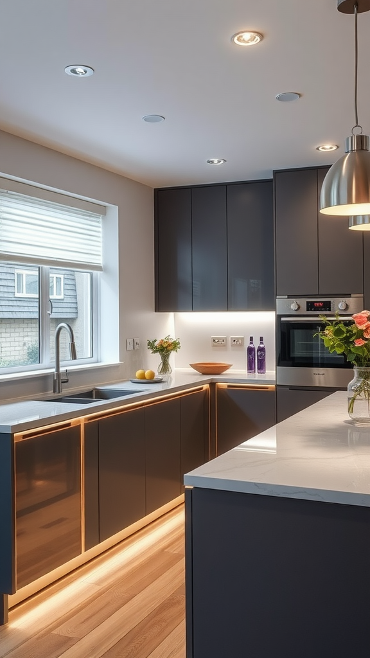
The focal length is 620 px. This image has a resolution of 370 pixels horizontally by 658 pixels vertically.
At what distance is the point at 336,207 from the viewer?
2014 millimetres

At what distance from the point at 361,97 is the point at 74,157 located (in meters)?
1.95

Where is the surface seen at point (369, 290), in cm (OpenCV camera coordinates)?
(132, -27, 442)

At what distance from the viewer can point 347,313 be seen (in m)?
4.49

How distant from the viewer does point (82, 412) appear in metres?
3.22

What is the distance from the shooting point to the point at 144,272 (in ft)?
16.8

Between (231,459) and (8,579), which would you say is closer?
(231,459)

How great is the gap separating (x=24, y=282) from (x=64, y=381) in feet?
2.22

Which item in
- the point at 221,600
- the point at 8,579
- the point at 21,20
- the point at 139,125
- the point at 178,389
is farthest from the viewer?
the point at 178,389

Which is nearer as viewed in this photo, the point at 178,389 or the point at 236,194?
the point at 178,389

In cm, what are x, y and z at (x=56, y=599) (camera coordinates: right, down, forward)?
(-61, 129, 294)

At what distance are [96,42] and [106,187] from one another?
212 centimetres

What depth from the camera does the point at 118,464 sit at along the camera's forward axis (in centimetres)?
356

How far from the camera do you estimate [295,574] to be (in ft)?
5.34

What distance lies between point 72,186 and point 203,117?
1160mm

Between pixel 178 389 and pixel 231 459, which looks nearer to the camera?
pixel 231 459

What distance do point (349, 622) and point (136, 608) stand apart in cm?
155

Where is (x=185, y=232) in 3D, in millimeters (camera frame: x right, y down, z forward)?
(8, -806, 5184)

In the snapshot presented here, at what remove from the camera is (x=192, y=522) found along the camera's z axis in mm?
1777

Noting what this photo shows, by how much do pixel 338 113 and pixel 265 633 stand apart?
8.65 feet

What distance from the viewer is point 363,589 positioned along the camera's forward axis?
1.55m

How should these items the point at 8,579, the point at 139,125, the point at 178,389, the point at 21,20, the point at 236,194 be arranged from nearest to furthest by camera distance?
the point at 21,20 → the point at 8,579 → the point at 139,125 → the point at 178,389 → the point at 236,194

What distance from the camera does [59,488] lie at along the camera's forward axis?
3062mm
